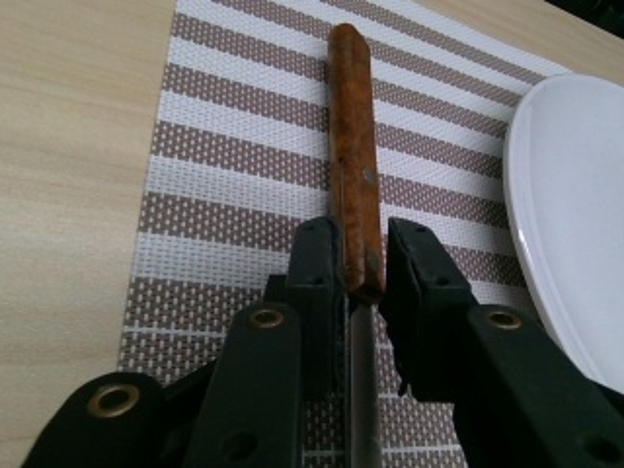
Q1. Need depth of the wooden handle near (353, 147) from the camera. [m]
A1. Maybe 0.112 meters.

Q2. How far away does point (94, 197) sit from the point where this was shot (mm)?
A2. Estimated at 103 millimeters.

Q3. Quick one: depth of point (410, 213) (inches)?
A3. I'd estimate 5.5 inches.

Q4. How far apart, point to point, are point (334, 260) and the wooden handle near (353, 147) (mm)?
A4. roughly 39 millimeters

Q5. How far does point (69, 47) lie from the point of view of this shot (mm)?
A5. I'd say 118 millimeters.

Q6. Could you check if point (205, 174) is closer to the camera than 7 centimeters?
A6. No.

